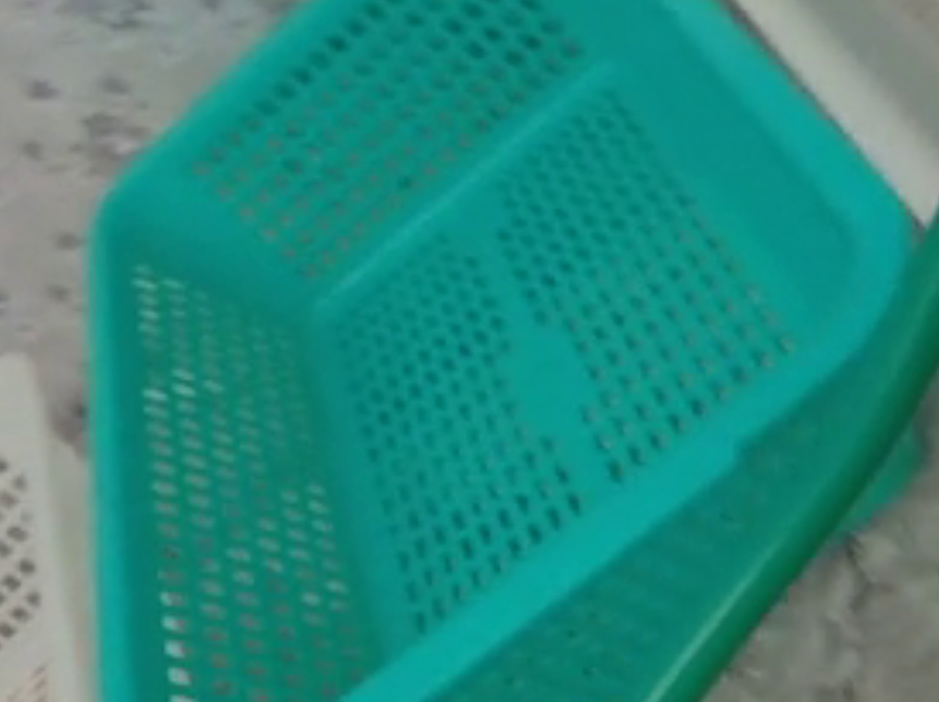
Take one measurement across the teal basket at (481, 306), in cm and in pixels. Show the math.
Physical size ≈ 26.0 cm
Edges: (103, 688), (772, 65)
Size in pixels = √((772 - 103)² + (688 - 65)²) = 914 px
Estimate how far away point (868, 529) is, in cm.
39.2
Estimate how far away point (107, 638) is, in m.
0.399
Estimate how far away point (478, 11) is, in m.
0.579
